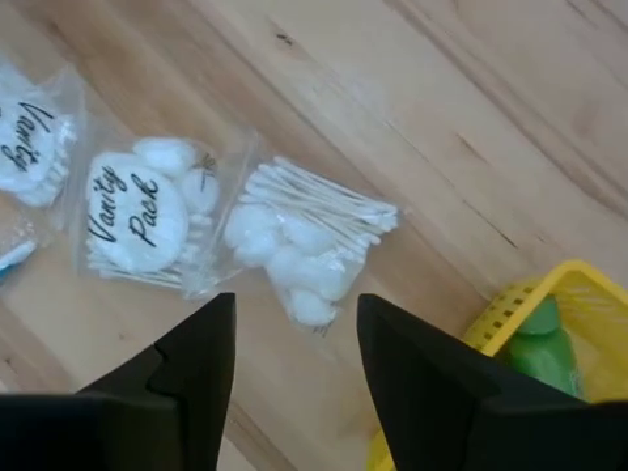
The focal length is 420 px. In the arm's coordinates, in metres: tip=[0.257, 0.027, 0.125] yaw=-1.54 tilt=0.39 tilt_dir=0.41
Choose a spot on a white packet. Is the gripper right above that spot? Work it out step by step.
White packet: at (8, 124)
Going straight down, the gripper lands at: (310, 273)
Offset right in the picture ≈ -0.168 m
Offset up in the picture ≈ 0.080 m
Picture right, in the arm's axes = (cos(yaw), sin(yaw)) = (cos(-1.54), sin(-1.54)) = (0.031, -1.000)
Picture up, in the arm's axes = (-sin(yaw), cos(yaw)) = (1.000, 0.031)
Move = offset right × picture right + offset up × picture up = -0.168 × (0.031, -1.000) + 0.080 × (1.000, 0.031) = (0.075, 0.170) m
Goal = tip + move = (0.257, 0.027) + (0.075, 0.170) = (0.332, 0.197) m
Distance to move = √(0.075² + 0.170²) = 0.186 m
Lined up (within 0.02 m)? 0.186 ≥ 0.02, so no
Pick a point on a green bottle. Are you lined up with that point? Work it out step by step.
Green bottle: at (539, 355)
Going straight down, the gripper lands at: (310, 273)
Offset right in the picture ≈ 0.109 m
Offset up in the picture ≈ -0.036 m
Picture right, in the arm's axes = (cos(yaw), sin(yaw)) = (cos(-1.54), sin(-1.54)) = (0.031, -1.000)
Picture up, in the arm's axes = (-sin(yaw), cos(yaw)) = (1.000, 0.031)
Move = offset right × picture right + offset up × picture up = 0.109 × (0.031, -1.000) + (-0.036) × (1.000, 0.031) = (-0.033, -0.110) m
Goal = tip + move = (0.257, 0.027) + (-0.033, -0.110) = (0.224, -0.083) m
Distance to move = √((-0.033)² + (-0.110)²) = 0.115 m
Lined up (within 0.02 m)? 0.115 ≥ 0.02, so no
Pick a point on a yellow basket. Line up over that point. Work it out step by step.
Yellow basket: at (620, 334)
Going straight down, the gripper lands at: (310, 273)
Offset right in the picture ≈ 0.145 m
Offset up in the picture ≈ -0.025 m
Picture right, in the arm's axes = (cos(yaw), sin(yaw)) = (cos(-1.54), sin(-1.54)) = (0.031, -1.000)
Picture up, in the arm's axes = (-sin(yaw), cos(yaw)) = (1.000, 0.031)
Move = offset right × picture right + offset up × picture up = 0.145 × (0.031, -1.000) + (-0.025) × (1.000, 0.031) = (-0.021, -0.146) m
Goal = tip + move = (0.257, 0.027) + (-0.021, -0.146) = (0.236, -0.119) m
Distance to move = √((-0.021)² + (-0.146)²) = 0.148 m
Lined up already (within 0.02 m)? 0.148 ≥ 0.02, so no
